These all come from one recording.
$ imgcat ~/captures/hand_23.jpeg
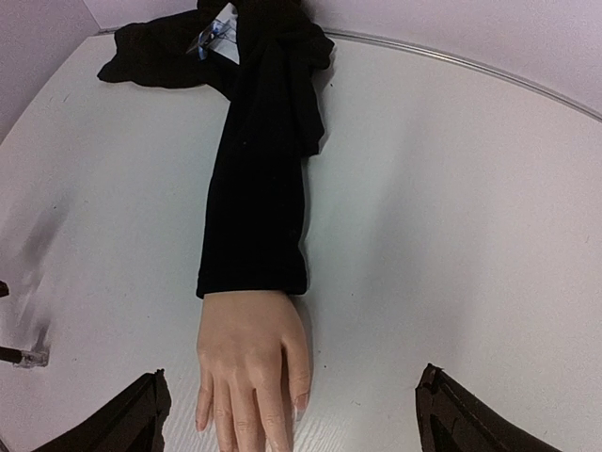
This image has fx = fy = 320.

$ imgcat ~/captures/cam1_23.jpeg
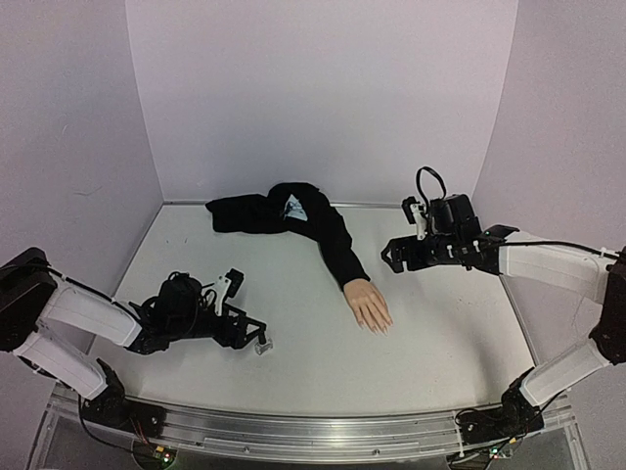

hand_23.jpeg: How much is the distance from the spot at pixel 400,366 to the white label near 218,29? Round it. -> 43 cm.
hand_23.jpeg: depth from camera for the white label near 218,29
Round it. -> 36 cm.
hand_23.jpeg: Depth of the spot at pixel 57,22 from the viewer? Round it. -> 50 cm.
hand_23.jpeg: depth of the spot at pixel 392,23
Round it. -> 39 cm.
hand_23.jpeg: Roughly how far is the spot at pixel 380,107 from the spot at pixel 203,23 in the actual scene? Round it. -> 30 cm.
